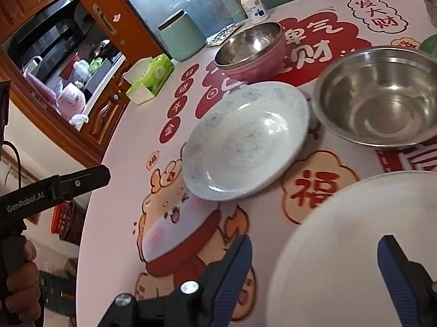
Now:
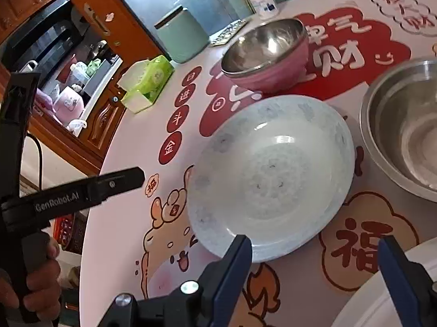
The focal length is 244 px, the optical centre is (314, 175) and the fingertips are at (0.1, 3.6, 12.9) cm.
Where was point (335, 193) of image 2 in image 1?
[294, 148]
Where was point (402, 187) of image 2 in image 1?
[345, 138]
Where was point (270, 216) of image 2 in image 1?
[245, 171]
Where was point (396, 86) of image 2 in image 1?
[345, 71]
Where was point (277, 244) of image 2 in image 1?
[248, 188]
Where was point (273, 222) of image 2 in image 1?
[247, 175]
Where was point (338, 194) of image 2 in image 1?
[298, 152]
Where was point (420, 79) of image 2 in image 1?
[364, 65]
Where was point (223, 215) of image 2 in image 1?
[209, 172]
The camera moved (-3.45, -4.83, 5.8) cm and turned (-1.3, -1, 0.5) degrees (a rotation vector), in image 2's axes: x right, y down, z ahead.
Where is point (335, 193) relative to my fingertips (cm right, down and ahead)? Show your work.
In image 1: (294, 148)
Lens distortion: small
Corrected for the turn = (294, 148) rotated by (1.3, 1, -0.5) degrees = (298, 143)
Disparity in y = 143 - 193 = -50 px
Pixels from centre = 143 - 175 = -32 px
Depth = (focal length * move down - pixels from centre * move ahead) / disparity = (244 * (-4.83) - (-32) * 5.8) / (-50) = (-1178.52 - (-185.6)) / (-50) = -992.92 / (-50) = 19.9 cm
Right of the camera = (x - centre x) * depth / focal length = (335 - 314) * 19.9 / 244 = 1.7 cm
Down from the camera = (y - centre y) * depth / focal length = (193 - 175) * 19.9 / 244 = 1.5 cm
Offset = (right, down, depth) - fingertips = (1.7, 1.5, 19.9) - (0.1, 3.6, 12.9) = (1.6, -2.1, 7.0) cm
Would closing now pinch that exact spot? no
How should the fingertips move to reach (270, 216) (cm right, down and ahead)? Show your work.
In image 1: (245, 171)
Lens distortion: small
Corrected for the turn = (245, 171) rotated by (1.3, 1, -0.5) degrees = (249, 166)
Disparity in y = 166 - 216 = -50 px
Pixels from centre = 166 - 175 = -9 px
Depth = (focal length * move down - pixels from centre * move ahead) / disparity = (244 * (-4.83) - (-9) * 5.8) / (-50) = (-1178.52 - (-52.2)) / (-50) = -1126.32 / (-50) = 22.5 cm
Right of the camera: about -4.2 cm
Down from the camera: about 3.9 cm
Offset = (right, down, depth) - fingertips = (-4.2, 3.9, 22.5) - (0.1, 3.6, 12.9) = (-4.3, 0.3, 9.6) cm
Would closing now pinch that exact spot? no
